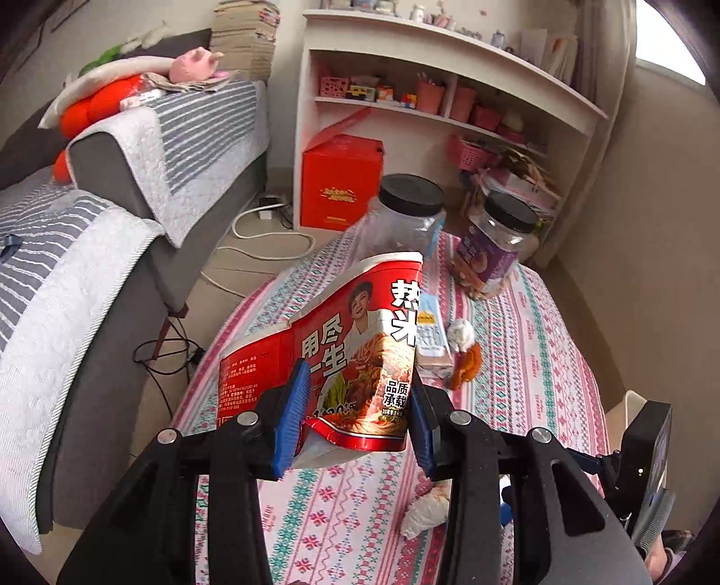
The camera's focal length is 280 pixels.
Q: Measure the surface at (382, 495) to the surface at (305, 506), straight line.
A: Roughly 3.1 inches
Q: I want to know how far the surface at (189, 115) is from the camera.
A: Roughly 17.0 inches
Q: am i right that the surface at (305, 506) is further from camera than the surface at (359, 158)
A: No
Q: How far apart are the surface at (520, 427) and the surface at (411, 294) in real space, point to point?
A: Roughly 12.8 inches
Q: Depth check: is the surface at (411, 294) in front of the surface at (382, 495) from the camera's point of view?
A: Yes
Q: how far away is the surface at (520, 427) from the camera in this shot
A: Roughly 11.6 inches
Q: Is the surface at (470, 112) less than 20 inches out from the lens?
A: No
